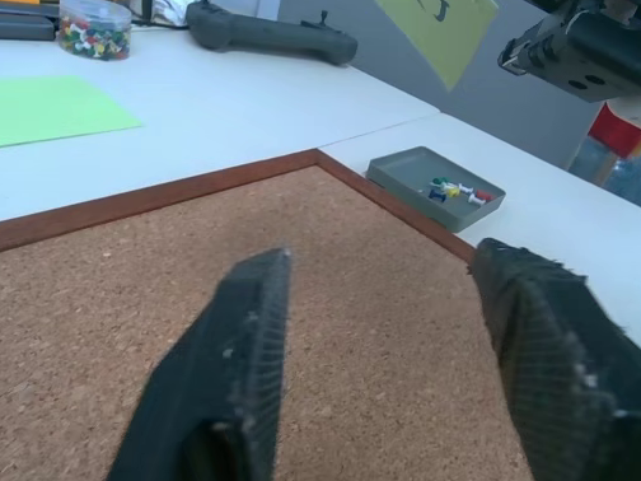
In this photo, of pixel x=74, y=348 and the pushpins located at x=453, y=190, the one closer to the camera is pixel x=74, y=348.
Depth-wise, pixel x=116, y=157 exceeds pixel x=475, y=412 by 0.115 m.
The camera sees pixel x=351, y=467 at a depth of 0.177 m.
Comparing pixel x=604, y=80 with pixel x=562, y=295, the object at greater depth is pixel x=604, y=80.
